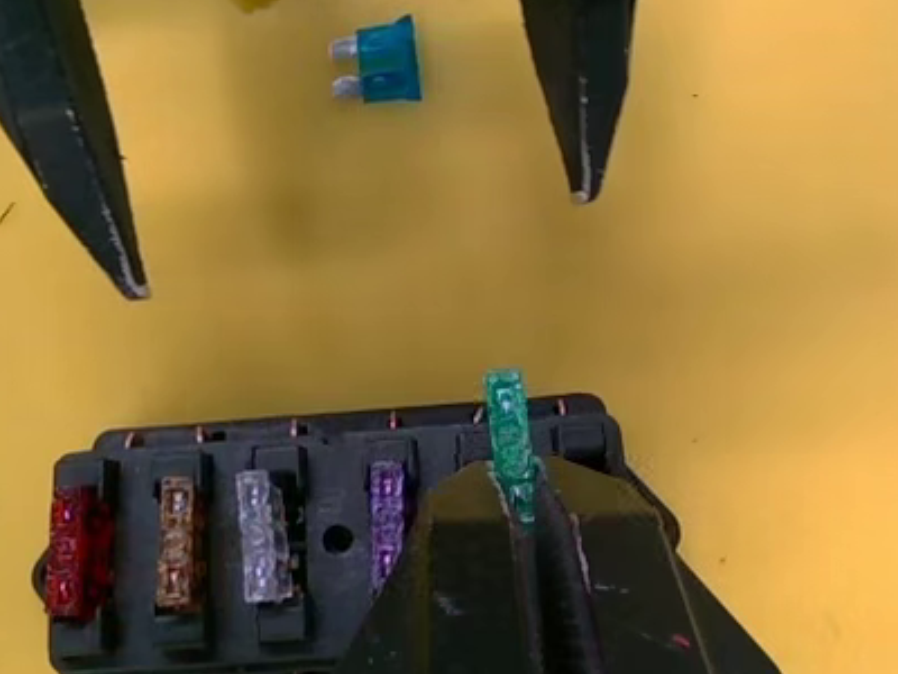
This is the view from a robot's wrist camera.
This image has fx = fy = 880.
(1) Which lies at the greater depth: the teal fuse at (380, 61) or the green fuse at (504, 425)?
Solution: teal fuse
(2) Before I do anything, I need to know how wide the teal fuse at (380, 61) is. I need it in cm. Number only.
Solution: 1.8
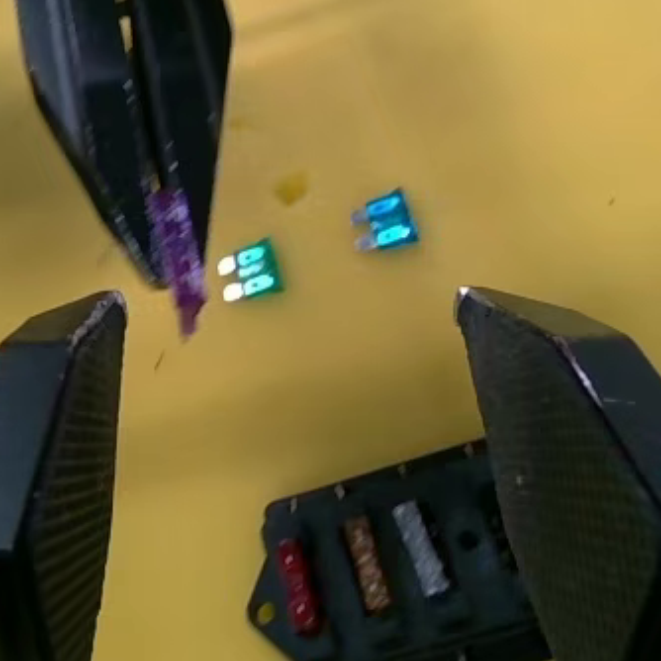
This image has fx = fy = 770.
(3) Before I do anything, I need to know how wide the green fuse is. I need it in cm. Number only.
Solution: 1.7
